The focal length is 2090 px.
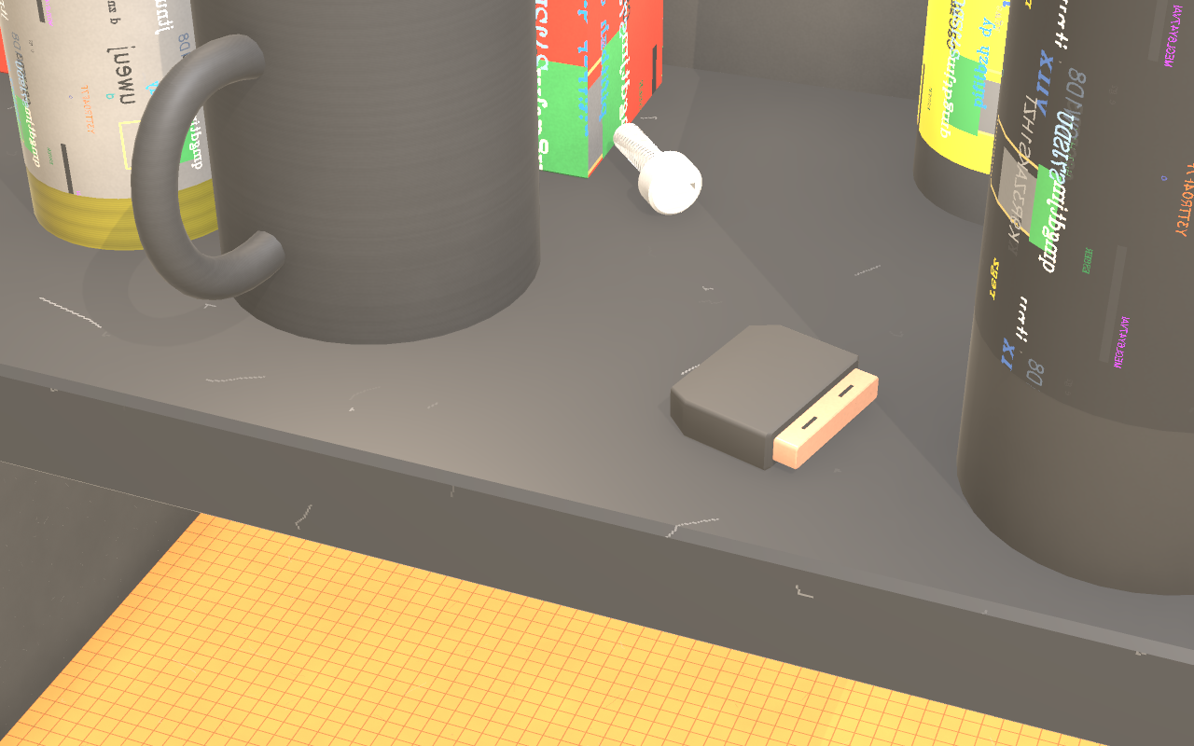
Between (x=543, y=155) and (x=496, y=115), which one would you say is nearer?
(x=496, y=115)

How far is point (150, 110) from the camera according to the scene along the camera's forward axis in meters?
0.44

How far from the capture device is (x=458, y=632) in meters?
1.50

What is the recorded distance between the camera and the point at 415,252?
47.7 cm

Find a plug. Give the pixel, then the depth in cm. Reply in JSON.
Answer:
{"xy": [771, 396], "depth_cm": 45.5}

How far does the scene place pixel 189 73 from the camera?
1.438 ft

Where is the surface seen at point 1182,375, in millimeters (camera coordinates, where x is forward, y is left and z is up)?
(385, -108, 0)

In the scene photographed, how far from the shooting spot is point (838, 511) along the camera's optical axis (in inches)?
17.22

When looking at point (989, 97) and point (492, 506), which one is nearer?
point (492, 506)

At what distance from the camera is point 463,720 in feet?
4.66

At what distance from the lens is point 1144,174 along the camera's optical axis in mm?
366

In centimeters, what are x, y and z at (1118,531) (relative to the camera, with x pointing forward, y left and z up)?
(40.9, -10.2, -3.1)

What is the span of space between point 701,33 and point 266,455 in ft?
0.68

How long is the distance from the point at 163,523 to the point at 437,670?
252mm

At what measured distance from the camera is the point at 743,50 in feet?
1.97

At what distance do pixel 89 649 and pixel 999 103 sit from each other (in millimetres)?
1192

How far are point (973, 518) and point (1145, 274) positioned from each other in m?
0.08

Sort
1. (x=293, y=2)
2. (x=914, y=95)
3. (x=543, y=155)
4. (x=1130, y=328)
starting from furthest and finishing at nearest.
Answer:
(x=914, y=95), (x=543, y=155), (x=293, y=2), (x=1130, y=328)
